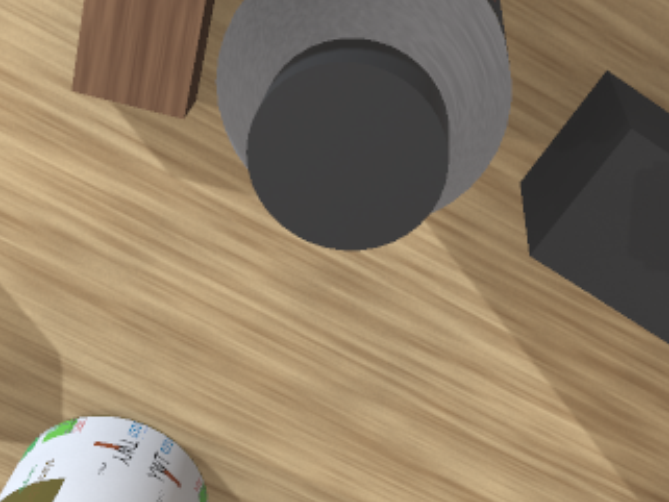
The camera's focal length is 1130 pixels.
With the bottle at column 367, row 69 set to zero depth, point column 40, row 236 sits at fourteen centimetres.
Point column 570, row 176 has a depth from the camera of twenty-four centimetres.
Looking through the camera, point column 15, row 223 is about thirty centimetres away.
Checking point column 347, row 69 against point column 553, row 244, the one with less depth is point column 347, row 69.
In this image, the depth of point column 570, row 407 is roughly thirty centimetres.
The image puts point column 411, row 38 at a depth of eighteen centimetres.
